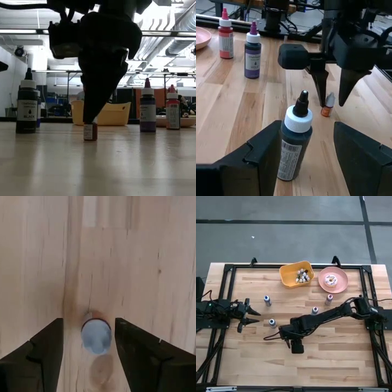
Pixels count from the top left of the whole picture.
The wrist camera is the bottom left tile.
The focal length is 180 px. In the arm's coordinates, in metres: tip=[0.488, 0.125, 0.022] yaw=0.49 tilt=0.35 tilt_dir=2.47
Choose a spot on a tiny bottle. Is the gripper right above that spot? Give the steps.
Tiny bottle: pixel (95, 335)
Spot straight below the gripper: (91, 324)
Gap right in the picture ≈ 0.003 m
Gap up in the picture ≈ -0.004 m
Picture right, in the arm's axes = (cos(yaw), sin(yaw)) = (cos(0.49), sin(0.49)) = (0.882, 0.471)
Picture up, in the arm's axes = (-sin(yaw), cos(yaw)) = (-0.471, 0.882)
Move = gap right · picture right + gap up · picture up = 0.003 · (0.882, 0.471) + (-0.004) · (-0.471, 0.882) = (0.005, -0.002) m
Target = tip + move = (0.488, 0.125) + (0.005, -0.002) = (0.493, 0.123) m
Distance to move = √(0.005² + (-0.002)²) = 0.005 m
Lined up (within 0.02 m)? 0.005 < 0.02, so yes
